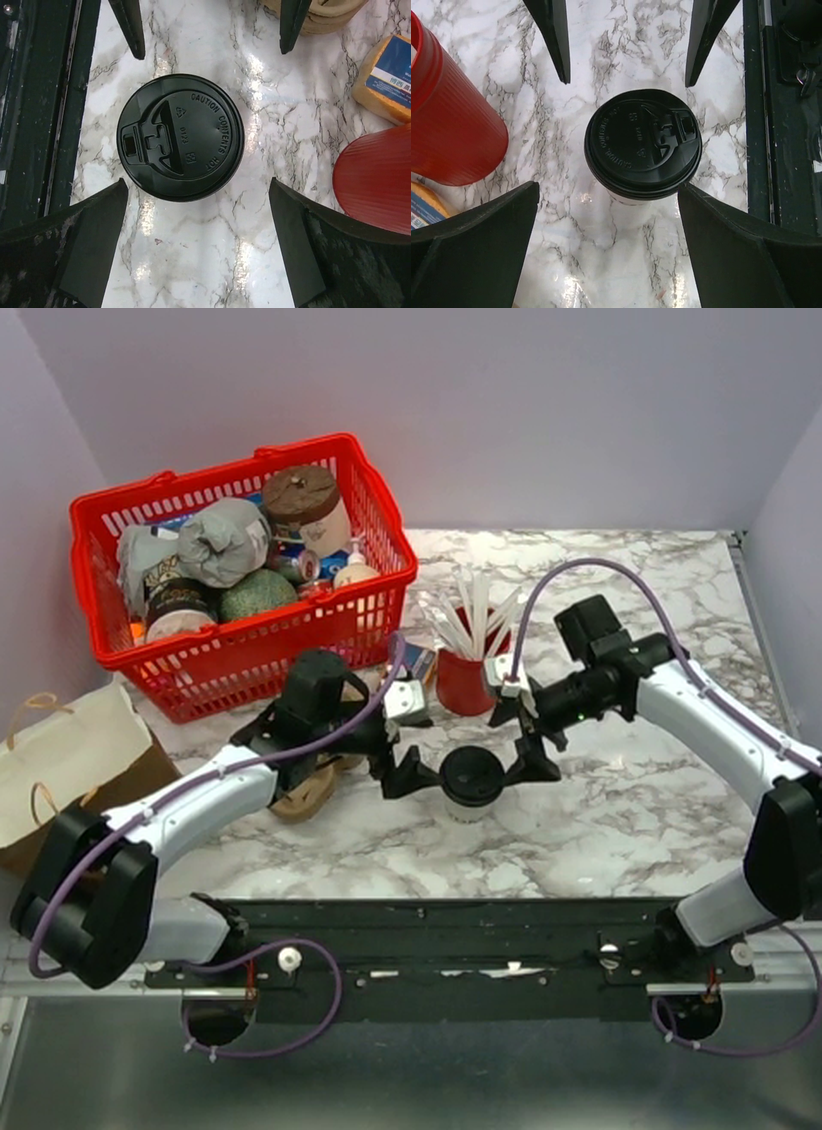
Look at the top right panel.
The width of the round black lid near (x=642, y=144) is 84 mm.
